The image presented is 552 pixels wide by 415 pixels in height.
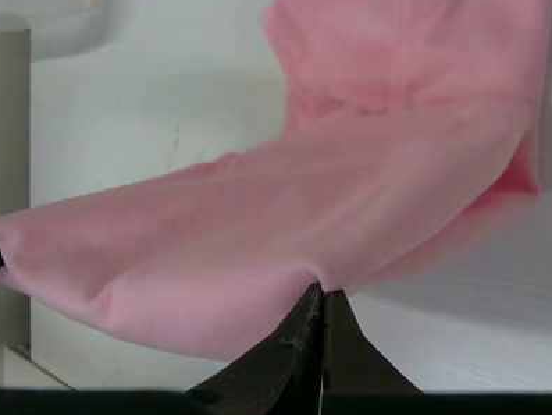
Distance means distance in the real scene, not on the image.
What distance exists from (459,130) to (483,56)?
5.5 centimetres

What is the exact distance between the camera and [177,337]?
7.94 inches

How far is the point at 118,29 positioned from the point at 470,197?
453mm

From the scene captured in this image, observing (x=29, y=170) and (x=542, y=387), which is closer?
(x=542, y=387)

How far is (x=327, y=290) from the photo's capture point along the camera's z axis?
0.477 ft

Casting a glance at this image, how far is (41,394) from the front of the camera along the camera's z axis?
36 mm

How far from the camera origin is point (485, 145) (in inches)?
9.19

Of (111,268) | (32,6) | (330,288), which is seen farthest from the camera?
(32,6)

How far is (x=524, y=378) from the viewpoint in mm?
276

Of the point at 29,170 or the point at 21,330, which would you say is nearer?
the point at 29,170

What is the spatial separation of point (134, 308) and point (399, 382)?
0.148m

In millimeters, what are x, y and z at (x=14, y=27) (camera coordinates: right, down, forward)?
(-280, -194, 634)

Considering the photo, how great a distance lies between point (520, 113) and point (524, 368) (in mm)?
135

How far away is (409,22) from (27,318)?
701mm

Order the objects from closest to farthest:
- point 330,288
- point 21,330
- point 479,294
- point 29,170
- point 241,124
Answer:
point 330,288, point 479,294, point 241,124, point 29,170, point 21,330

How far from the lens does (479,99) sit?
0.279m

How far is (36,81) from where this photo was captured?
27.94 inches

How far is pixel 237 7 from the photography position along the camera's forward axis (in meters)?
0.440

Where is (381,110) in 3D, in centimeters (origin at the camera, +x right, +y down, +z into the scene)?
(6.4, -5.9, 32.8)

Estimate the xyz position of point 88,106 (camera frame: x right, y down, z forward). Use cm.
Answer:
(-19.9, -10.7, 61.7)

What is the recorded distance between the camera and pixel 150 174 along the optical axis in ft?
1.747

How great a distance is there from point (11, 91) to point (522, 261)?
69.9cm

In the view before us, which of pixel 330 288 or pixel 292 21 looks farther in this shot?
pixel 292 21
